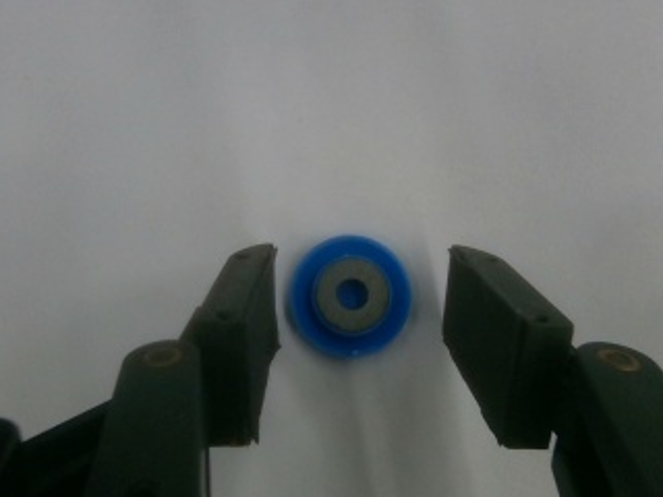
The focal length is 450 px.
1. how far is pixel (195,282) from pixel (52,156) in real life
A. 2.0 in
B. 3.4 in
A
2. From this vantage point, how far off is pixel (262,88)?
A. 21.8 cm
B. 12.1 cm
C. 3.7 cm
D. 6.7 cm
B
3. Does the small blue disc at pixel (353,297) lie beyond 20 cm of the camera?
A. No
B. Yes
A
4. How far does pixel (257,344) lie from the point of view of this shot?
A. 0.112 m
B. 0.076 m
B
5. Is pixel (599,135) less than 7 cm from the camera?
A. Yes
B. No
B
